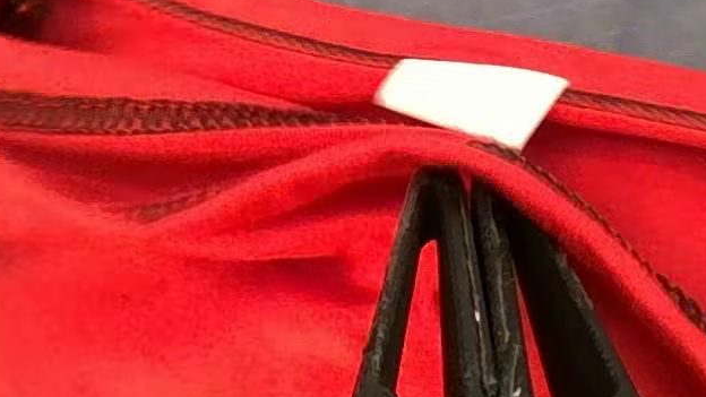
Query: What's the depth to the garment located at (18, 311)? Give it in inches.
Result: 5.5 in from the camera.
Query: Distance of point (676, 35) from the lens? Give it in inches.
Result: Looks like 5.4 in.
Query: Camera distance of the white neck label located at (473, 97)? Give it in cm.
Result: 11.7 cm, roughly.
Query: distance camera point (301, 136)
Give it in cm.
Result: 12.2 cm or so.
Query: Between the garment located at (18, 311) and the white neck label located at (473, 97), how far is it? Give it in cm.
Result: ~9.2 cm
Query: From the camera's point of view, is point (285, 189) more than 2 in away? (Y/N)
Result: Y
